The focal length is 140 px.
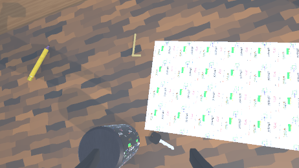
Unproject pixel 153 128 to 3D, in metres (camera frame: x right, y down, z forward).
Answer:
(0.009, 0.099, 0.302)

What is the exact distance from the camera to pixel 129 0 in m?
0.396

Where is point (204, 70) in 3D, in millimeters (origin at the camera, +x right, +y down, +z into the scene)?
(121, -28, 316)

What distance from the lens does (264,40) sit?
0.311 meters

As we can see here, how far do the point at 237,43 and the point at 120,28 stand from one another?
277 millimetres

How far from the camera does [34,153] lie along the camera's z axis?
1.100 feet

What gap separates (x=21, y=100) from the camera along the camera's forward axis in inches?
14.90

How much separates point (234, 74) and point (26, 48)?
1.816 ft

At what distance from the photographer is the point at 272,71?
292mm

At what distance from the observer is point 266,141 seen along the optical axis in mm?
263

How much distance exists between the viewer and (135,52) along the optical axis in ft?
1.166

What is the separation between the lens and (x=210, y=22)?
0.341 m

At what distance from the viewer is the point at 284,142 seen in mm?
258

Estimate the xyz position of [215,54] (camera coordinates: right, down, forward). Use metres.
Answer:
(0.145, -0.062, 0.320)
